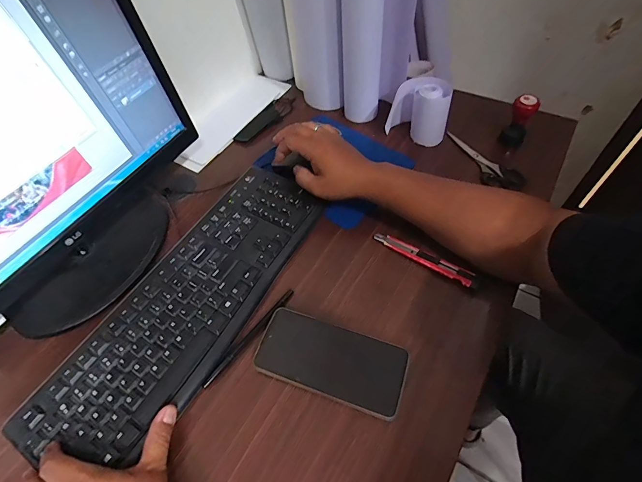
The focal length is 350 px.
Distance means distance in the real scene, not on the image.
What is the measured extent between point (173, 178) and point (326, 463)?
0.477m

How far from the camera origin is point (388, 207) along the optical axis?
1.542ft

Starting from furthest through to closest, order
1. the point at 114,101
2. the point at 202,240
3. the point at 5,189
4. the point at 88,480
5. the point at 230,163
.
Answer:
the point at 230,163 → the point at 202,240 → the point at 114,101 → the point at 5,189 → the point at 88,480

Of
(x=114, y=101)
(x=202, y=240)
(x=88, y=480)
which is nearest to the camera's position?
(x=88, y=480)

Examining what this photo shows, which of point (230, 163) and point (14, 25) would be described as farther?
point (230, 163)

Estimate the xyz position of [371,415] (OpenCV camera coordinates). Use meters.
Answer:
(0.052, 0.179, 0.357)

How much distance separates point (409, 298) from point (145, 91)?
418 millimetres

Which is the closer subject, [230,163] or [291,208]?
[291,208]

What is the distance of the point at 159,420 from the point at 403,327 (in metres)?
0.281

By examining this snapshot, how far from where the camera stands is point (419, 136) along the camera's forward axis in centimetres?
59.5

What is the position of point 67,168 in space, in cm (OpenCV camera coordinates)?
(-28.4, -8.2, 39.0)

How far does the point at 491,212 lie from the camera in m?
0.406

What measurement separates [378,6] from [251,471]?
606mm

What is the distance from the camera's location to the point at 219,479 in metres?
0.342

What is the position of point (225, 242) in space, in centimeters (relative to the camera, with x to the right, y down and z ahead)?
(-13.2, 0.2, 48.0)

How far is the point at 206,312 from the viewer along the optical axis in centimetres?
42.4

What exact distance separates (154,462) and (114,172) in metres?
0.331

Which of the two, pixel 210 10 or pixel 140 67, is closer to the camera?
pixel 140 67

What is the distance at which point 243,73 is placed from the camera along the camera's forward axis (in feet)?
2.316

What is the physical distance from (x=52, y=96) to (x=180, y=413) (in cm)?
35.5

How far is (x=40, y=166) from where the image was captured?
0.370 meters

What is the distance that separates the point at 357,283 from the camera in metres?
0.456

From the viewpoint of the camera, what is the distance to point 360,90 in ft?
2.030
